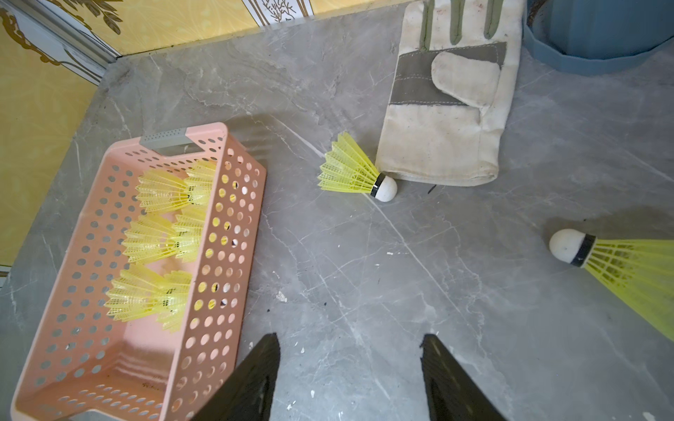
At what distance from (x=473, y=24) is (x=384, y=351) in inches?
14.45

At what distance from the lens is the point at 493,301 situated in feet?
0.695

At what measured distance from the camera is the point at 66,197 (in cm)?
48.0

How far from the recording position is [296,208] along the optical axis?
30.2 centimetres

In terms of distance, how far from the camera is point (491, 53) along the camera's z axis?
10.84 inches

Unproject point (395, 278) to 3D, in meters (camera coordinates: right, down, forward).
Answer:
(0.052, 0.063, 0.243)

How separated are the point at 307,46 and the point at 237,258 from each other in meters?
0.329

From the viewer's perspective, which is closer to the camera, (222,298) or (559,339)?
(559,339)

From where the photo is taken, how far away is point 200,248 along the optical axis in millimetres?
221

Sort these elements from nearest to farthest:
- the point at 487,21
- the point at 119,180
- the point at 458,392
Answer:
1. the point at 458,392
2. the point at 487,21
3. the point at 119,180

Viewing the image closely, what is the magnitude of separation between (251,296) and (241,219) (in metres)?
0.089

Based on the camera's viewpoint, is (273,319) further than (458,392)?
Yes

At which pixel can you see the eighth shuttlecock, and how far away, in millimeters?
[620, 265], 170 millimeters

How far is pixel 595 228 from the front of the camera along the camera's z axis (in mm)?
204

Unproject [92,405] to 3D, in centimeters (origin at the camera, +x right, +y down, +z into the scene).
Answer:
(-27.5, 19.5, 25.8)

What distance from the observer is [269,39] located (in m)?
0.423

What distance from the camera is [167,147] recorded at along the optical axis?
299mm

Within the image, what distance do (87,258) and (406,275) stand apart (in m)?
0.392
